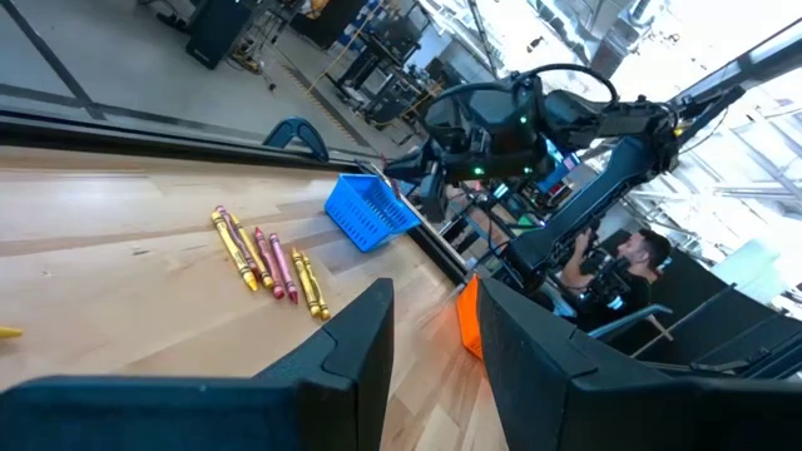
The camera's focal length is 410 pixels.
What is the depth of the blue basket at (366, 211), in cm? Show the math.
Physical size ≈ 10.7 cm
Edges: (338, 180), (393, 238)
Apparent size = sqrt((393 - 338)^2 + (238 - 180)^2) = 80 px
Distance = focal length * physical size / apparent size = 410 * 10.7 / 80 = 54.8 cm
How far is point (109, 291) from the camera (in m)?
0.255
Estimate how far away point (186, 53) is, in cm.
298.8
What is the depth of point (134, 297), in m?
0.265
